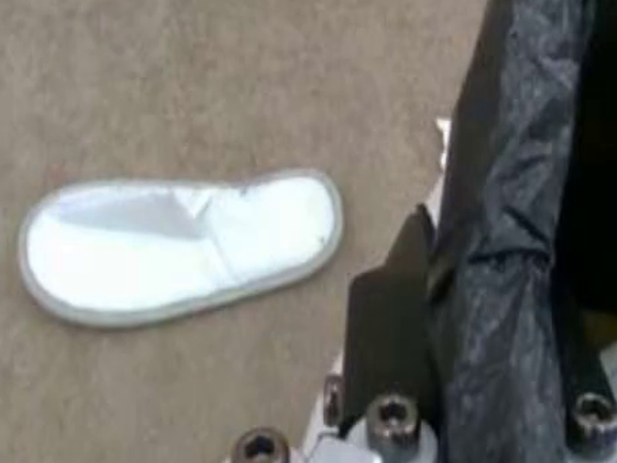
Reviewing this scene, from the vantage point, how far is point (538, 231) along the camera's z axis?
10.2 centimetres

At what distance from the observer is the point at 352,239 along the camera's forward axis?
24.04 inches

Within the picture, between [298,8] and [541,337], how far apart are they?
67.6 centimetres

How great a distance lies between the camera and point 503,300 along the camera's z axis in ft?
0.32

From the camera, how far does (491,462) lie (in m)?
0.09

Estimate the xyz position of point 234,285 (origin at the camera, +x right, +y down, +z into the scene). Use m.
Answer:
(-0.060, 0.035, 0.575)

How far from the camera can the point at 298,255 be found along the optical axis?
1.917 feet

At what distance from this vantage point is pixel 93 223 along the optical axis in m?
0.59

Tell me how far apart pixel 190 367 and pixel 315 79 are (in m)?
0.27

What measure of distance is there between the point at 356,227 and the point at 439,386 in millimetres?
519

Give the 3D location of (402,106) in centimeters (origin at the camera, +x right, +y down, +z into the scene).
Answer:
(9.9, -9.6, 68.2)

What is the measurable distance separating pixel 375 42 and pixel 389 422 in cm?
65.1

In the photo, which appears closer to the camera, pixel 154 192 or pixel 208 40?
pixel 154 192

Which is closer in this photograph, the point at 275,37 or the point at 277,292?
the point at 277,292

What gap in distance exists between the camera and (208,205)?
0.60 metres

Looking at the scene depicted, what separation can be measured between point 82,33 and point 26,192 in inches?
6.14

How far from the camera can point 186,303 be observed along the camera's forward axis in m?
0.57

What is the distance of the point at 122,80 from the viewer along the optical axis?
692 millimetres

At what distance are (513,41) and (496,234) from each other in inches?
1.02

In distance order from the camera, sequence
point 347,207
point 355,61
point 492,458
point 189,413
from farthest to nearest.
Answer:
point 355,61, point 347,207, point 189,413, point 492,458

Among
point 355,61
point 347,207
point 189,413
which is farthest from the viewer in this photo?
point 355,61

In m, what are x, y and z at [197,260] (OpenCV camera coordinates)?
(-0.091, 0.019, 0.579)

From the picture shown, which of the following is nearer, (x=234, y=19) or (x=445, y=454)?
(x=445, y=454)
